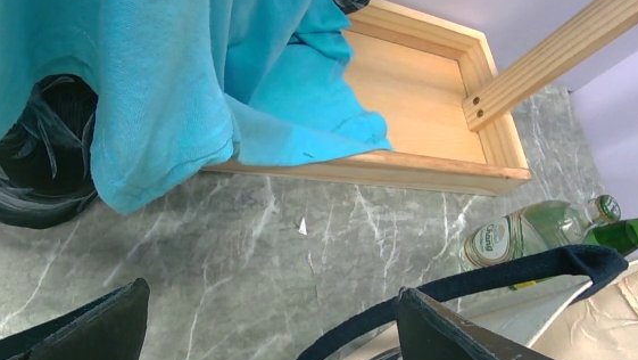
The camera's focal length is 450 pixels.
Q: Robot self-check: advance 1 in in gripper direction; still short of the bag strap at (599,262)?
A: Yes.
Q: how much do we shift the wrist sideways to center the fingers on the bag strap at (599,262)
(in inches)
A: 6.3 in right.
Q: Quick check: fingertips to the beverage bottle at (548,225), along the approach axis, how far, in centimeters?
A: Approximately 21.7 cm.
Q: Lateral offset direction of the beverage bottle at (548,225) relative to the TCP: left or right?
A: Right.
